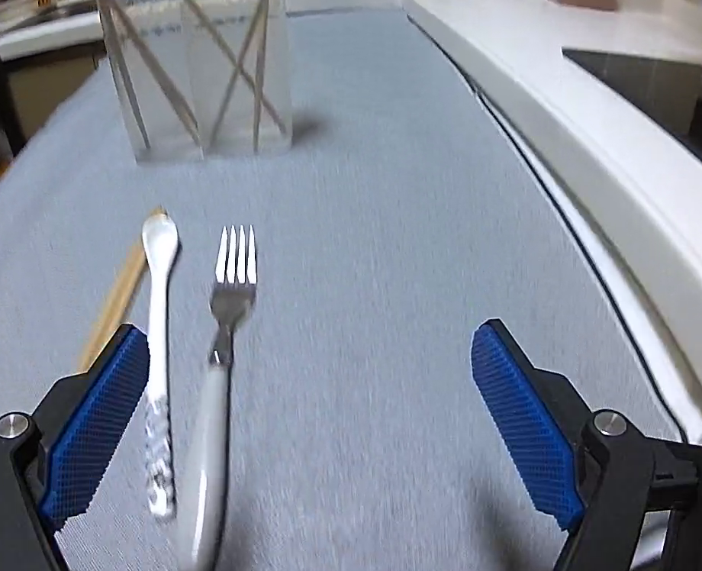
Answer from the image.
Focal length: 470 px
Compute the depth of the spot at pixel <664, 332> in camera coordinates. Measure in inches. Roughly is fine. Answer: 9 in
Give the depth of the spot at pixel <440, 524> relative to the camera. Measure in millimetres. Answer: 167 mm
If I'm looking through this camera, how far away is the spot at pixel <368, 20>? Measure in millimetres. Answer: 669 mm
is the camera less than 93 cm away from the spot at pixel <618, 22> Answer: yes
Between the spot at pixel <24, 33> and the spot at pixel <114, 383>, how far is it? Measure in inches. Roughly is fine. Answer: 39 in
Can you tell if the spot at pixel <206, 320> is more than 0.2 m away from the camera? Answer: yes
